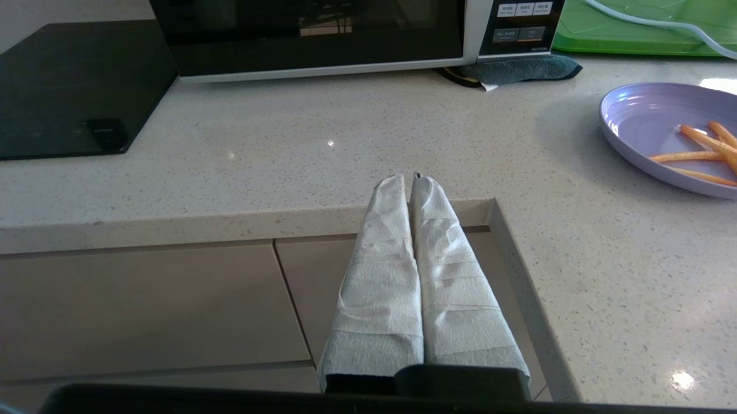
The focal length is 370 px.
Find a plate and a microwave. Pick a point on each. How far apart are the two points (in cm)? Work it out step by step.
Plate: at (643, 108), depth ≈ 42.3 cm
Microwave: at (236, 39), depth ≈ 43.8 cm
Difference across the image ≈ 48.0 cm
Depth difference = 43.8 − 42.3 = 1.5 cm
Distance = √(difference across the image² + depth difference²) = √(48.0² + 1.5²) = 48.0 cm
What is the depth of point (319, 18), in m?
0.430
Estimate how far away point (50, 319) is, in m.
0.413
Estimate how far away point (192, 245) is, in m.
0.351
